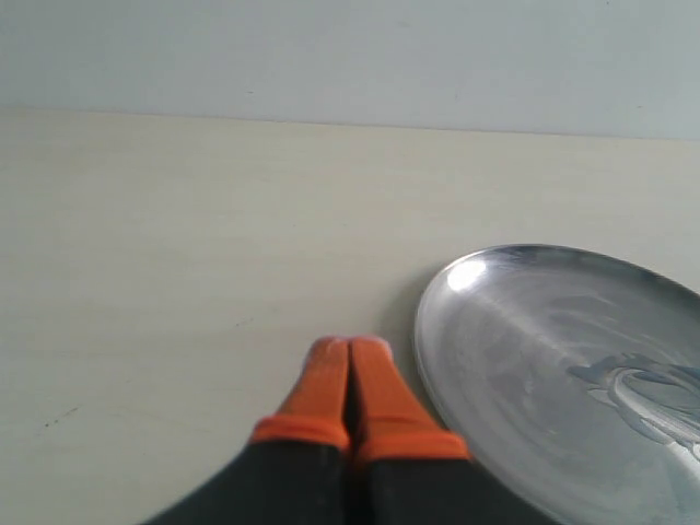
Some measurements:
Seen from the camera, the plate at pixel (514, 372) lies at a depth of 35.4 centimetres.
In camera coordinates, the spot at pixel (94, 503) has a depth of 26.1 centimetres.
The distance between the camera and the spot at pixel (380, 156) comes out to 60.1 centimetres.
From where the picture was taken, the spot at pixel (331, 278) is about 41.7 centimetres away.
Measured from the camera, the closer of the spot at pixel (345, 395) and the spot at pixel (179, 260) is the spot at pixel (345, 395).
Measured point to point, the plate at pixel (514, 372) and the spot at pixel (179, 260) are 25.7 centimetres apart.
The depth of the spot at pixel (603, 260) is 44.8 centimetres.
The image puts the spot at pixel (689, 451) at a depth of 31.8 centimetres.
